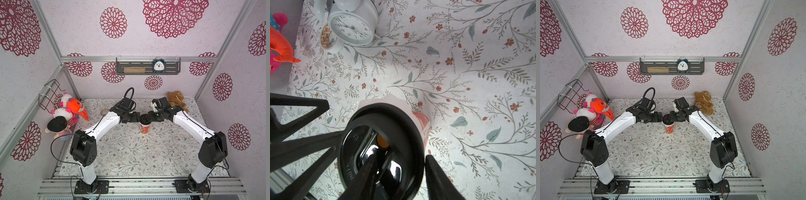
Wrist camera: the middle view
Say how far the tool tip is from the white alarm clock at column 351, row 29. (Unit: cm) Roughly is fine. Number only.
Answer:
30
